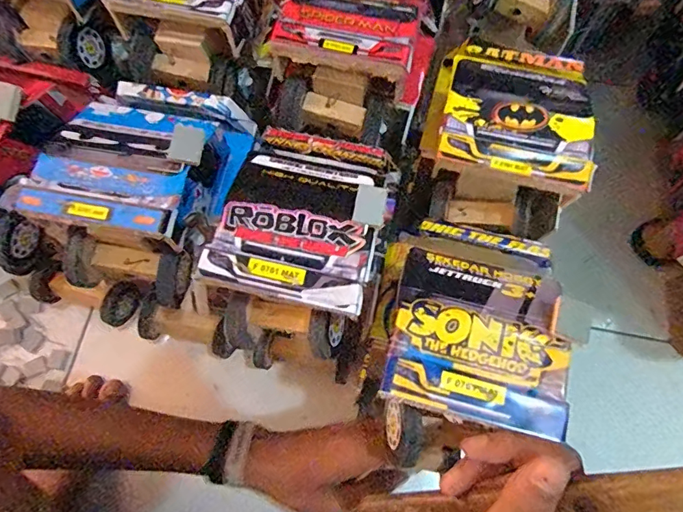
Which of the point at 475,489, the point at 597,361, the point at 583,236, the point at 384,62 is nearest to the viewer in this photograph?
the point at 475,489

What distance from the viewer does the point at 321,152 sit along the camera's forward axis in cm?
36.3

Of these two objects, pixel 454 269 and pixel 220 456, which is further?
pixel 220 456

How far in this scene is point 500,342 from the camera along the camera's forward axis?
26.9 cm

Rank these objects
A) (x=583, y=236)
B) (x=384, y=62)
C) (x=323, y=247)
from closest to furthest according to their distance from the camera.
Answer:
1. (x=323, y=247)
2. (x=384, y=62)
3. (x=583, y=236)

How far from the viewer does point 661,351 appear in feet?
1.926

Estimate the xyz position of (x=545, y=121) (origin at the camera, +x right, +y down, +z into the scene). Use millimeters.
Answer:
(139, -92, 322)

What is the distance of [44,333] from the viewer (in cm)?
59.8

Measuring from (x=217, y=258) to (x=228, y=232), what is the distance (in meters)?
0.019

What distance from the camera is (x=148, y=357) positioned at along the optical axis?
58.7 centimetres

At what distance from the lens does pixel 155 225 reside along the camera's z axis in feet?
0.966

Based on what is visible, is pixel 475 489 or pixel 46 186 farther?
pixel 46 186

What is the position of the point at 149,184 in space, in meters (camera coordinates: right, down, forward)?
(-0.126, -0.047, 0.309)

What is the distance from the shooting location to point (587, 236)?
25.87 inches

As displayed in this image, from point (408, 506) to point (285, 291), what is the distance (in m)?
0.147

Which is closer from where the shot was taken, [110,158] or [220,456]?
[110,158]

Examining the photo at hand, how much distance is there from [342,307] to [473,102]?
0.174 meters

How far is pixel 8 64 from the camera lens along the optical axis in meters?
0.400

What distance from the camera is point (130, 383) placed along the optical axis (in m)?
0.577

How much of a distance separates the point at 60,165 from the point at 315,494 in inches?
11.64

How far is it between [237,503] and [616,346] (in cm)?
49.6

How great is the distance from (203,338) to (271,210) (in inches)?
10.82

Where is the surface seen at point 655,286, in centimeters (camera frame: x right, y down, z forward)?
(40.6, 3.9, 60.8)
